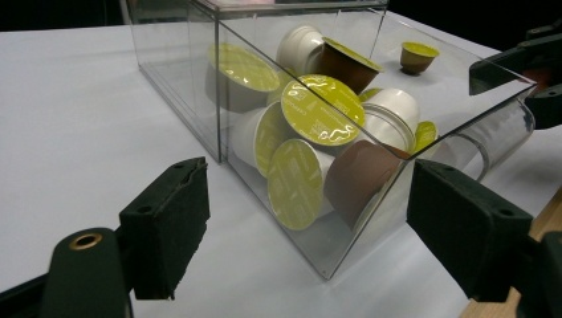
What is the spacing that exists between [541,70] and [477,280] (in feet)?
0.807

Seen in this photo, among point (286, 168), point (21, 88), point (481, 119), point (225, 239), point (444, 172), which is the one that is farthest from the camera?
point (21, 88)

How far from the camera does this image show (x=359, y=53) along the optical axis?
0.263 m

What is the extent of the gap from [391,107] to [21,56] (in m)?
0.387

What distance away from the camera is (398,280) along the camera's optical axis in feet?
0.565

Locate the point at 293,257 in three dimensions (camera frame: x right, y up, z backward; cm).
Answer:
(0.8, -6.0, -17.5)

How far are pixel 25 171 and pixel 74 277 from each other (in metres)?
0.199

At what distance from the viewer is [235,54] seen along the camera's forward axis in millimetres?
158

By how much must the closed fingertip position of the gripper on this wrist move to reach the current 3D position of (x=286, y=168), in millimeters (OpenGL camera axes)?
(-6, 2, -41)

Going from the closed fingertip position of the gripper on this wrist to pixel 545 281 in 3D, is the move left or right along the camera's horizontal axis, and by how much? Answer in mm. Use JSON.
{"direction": "right", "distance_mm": 37}

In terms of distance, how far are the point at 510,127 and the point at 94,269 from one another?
20.3cm

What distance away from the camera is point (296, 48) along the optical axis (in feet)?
0.776

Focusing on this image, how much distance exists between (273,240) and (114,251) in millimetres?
129

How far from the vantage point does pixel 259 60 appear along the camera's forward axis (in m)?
0.143

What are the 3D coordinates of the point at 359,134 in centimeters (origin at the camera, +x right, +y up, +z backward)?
(3.0, 0.9, -10.8)

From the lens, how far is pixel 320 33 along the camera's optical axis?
0.240m

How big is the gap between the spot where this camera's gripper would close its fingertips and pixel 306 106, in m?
0.033

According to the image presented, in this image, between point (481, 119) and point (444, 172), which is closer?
point (444, 172)

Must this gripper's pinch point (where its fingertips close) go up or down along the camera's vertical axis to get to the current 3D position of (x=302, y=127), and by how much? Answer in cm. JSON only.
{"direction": "up", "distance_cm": 2.2}

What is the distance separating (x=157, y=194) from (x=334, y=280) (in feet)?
0.414

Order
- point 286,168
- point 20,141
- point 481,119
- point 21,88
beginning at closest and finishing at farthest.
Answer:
point 481,119 → point 286,168 → point 20,141 → point 21,88

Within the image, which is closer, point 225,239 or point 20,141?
point 225,239

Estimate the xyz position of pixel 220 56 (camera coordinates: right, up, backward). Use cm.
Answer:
(-3.5, 6.0, -16.7)

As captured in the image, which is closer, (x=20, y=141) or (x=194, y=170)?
(x=194, y=170)

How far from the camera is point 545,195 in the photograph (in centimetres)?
25.1

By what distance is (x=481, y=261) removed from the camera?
6.1 cm

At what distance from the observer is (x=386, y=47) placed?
24.6 cm
